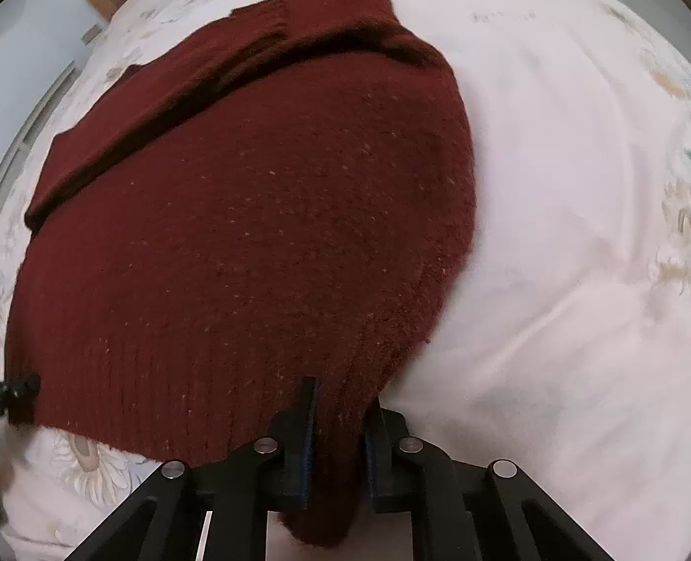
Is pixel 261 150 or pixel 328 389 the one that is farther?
pixel 261 150

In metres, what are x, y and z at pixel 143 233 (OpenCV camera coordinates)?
(-0.126, -0.032, 0.161)

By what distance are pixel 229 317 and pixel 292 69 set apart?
0.558 feet

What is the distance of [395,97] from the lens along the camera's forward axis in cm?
13.9

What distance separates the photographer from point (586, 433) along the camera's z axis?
0.080 meters

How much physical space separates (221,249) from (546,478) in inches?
6.98

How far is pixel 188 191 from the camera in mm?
159

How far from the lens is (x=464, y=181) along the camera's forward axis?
11.8 cm

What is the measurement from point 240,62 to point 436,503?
0.873ft

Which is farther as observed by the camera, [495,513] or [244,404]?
[244,404]

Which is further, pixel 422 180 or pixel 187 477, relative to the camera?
pixel 422 180

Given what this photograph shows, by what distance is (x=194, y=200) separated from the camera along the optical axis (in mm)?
155

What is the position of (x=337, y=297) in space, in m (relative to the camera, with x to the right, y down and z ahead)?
(-0.003, 0.007, 0.120)

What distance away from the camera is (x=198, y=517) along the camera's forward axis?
5.5cm

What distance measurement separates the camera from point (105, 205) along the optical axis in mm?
188

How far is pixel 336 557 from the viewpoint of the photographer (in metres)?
0.096

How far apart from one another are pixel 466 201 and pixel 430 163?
24 mm

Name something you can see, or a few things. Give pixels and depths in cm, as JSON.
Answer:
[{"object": "sweater", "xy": [258, 226], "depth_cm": 13.9}]
